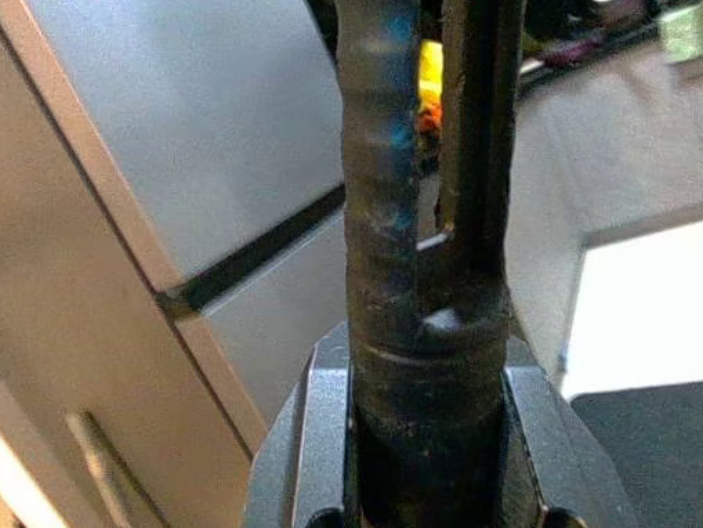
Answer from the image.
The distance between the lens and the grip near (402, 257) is 63 millimetres.
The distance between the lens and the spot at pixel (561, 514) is 63 millimetres.
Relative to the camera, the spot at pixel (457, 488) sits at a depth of 74 millimetres.
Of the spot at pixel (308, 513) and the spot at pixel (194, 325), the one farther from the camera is the spot at pixel (194, 325).
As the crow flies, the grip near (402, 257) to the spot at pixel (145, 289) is 688 millimetres.
